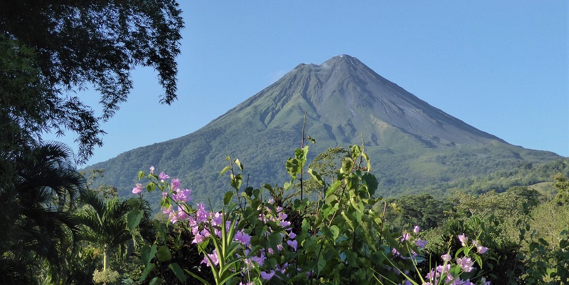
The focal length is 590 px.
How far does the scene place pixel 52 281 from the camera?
11562mm

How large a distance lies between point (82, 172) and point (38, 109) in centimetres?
2215

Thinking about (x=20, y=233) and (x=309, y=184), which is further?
(x=309, y=184)

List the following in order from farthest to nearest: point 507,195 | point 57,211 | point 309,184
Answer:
point 507,195
point 309,184
point 57,211

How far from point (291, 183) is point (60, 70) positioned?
11404mm

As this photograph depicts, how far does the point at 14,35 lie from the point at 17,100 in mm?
2682

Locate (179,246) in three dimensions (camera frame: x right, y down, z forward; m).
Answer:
(-0.42, 0.42, 2.37)

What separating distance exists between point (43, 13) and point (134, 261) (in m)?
9.39

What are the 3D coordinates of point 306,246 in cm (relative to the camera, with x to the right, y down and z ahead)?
(8, 36, 203)

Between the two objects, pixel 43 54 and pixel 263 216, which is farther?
pixel 43 54

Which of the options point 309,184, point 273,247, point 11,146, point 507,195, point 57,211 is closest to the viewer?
point 273,247

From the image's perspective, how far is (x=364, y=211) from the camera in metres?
2.15

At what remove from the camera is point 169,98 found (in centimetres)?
1322

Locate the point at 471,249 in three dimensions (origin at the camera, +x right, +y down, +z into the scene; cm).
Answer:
(86, 49, 270)

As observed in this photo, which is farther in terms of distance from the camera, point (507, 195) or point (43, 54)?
point (507, 195)

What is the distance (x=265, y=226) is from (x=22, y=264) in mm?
9589

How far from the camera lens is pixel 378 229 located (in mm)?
2217

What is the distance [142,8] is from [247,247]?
36.0 ft

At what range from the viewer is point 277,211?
2.45 meters

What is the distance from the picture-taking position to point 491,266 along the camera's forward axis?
2.95m

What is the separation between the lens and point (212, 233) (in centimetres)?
188

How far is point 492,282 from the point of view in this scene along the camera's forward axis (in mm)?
3496

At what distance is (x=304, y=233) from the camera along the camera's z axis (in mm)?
2131
